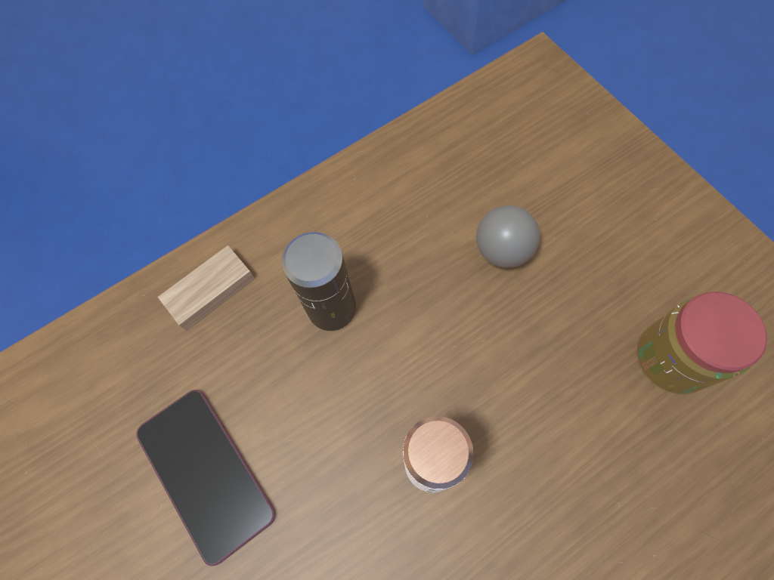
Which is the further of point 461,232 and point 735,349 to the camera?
point 461,232

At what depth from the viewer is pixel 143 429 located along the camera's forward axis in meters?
0.545

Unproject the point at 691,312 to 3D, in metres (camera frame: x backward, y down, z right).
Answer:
(-0.474, 0.019, 0.267)

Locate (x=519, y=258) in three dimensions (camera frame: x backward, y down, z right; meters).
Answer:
(-0.559, -0.032, 0.137)

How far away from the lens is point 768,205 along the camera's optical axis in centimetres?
128.5

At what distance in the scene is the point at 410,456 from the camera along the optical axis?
1.327ft

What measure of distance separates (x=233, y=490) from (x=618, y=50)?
4.896ft

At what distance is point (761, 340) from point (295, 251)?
406mm

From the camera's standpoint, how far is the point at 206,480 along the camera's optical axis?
52.4 centimetres

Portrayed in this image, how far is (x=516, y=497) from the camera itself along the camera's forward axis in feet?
1.690

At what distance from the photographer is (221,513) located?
1.683 feet

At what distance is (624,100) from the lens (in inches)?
55.68

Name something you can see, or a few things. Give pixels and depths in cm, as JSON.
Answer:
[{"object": "can", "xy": [320, 279], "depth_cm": 46.1}]

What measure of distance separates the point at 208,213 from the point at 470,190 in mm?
887

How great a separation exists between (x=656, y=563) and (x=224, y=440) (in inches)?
16.52

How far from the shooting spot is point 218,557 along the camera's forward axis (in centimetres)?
49.9

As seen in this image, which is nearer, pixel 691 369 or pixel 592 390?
pixel 691 369

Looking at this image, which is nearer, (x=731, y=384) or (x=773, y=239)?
(x=731, y=384)
